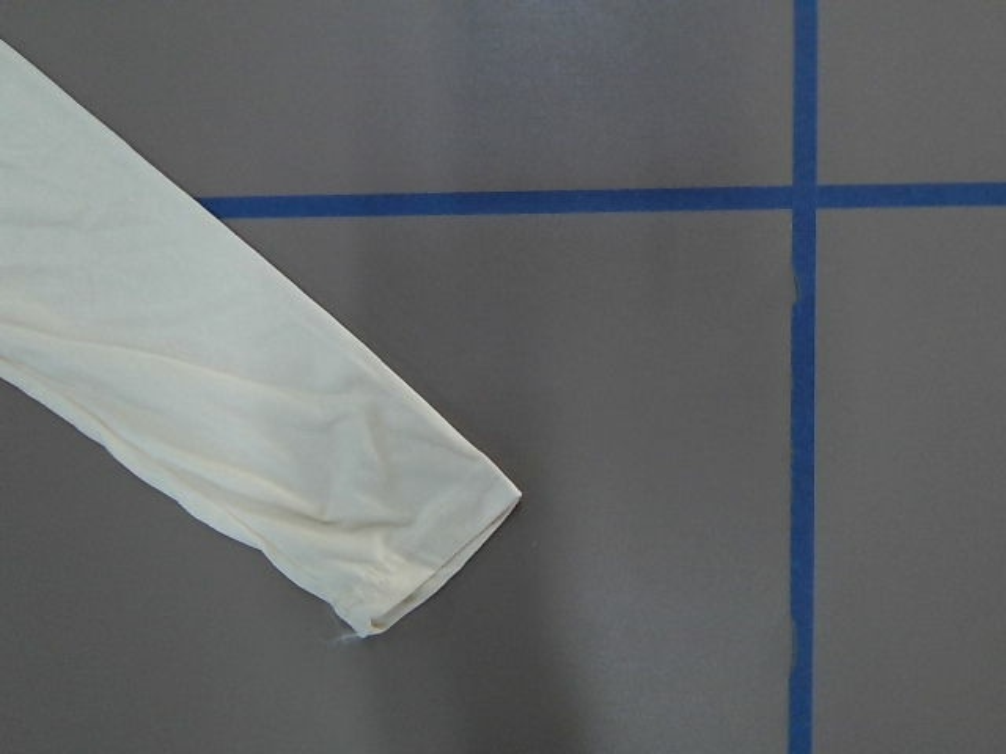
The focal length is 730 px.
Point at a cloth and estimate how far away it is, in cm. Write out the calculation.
Location: (148, 325)
Opposite edges: (110, 451), (267, 262)
Span in pixels = sqrt((267 - 110)**2 + (451 - 262)**2) = 246 px
Actual span ~ 11.3 cm
Distance = focal length * actual span / span in pixels = 730 * 11.3 / 246 = 33.5 cm
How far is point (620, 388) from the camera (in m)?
0.319
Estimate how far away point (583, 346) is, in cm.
32.0
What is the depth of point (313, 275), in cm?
33.0
